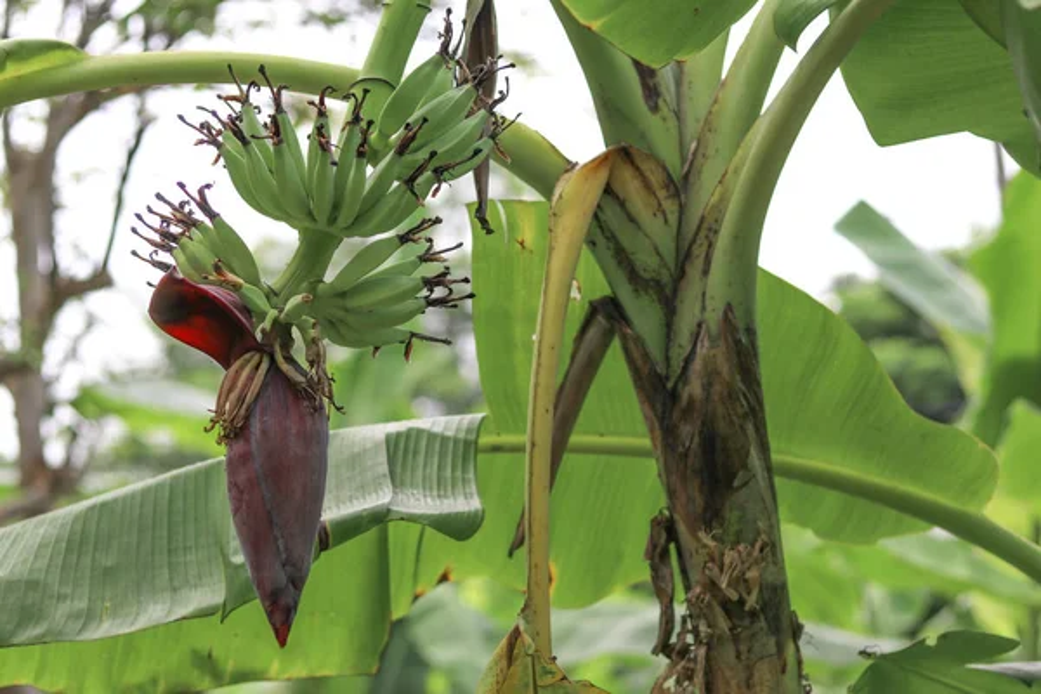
Wider than 0.5 metres? I mean the green banana leaf @ (797, 415). Reply YES or NO.
Answer:
NO.
Need to know how long the unripe banana @ (287, 127) is before moving on. Answer in m. Digits only.
Answer:
0.09
Compare the depth of the green banana leaf @ (797, 415) and the banana bunch @ (360, 151); which is closer to the camera?
Answer:
banana bunch
I need the length of the banana bunch @ (360, 151). Answer in m. Digits only.
Answer:
0.22
